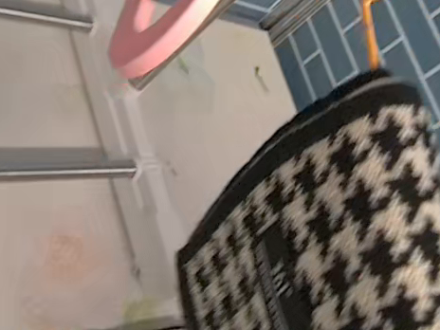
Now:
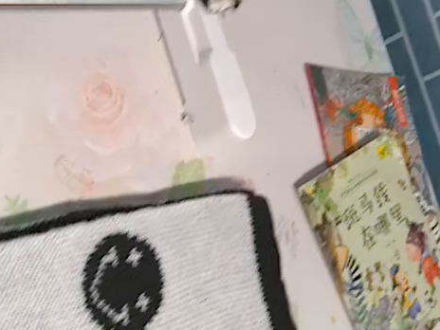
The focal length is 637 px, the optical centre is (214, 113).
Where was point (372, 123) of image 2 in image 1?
hidden
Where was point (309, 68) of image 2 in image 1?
hidden
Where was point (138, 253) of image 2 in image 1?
out of view
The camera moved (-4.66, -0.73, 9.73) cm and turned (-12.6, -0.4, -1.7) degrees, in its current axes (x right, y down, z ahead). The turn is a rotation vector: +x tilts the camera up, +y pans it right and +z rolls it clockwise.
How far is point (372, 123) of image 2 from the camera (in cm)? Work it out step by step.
Same point in image 1: hidden, so can't triangulate
Estimated depth ≈ 69.7 cm
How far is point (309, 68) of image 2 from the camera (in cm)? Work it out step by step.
Same point in image 1: hidden, so can't triangulate
Estimated depth ≈ 65.6 cm
